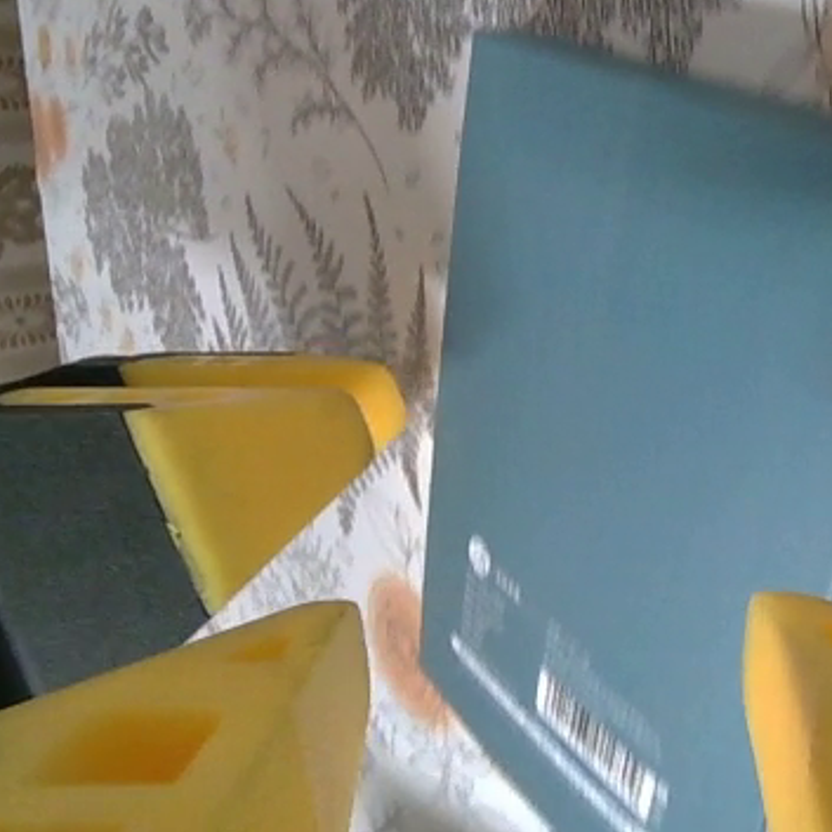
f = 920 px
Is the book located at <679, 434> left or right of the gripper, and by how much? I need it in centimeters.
Right 2.0 centimeters
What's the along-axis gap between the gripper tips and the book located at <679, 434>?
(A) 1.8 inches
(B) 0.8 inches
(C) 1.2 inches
A
